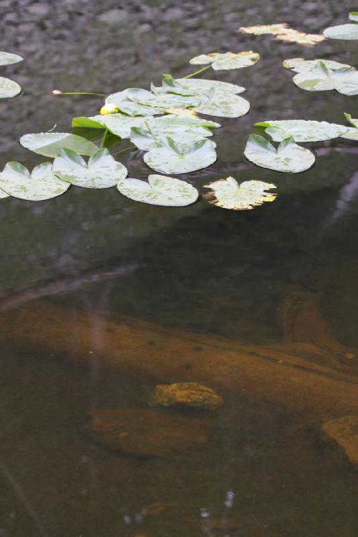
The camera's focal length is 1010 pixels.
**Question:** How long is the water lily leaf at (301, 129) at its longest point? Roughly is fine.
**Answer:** 0.3 meters

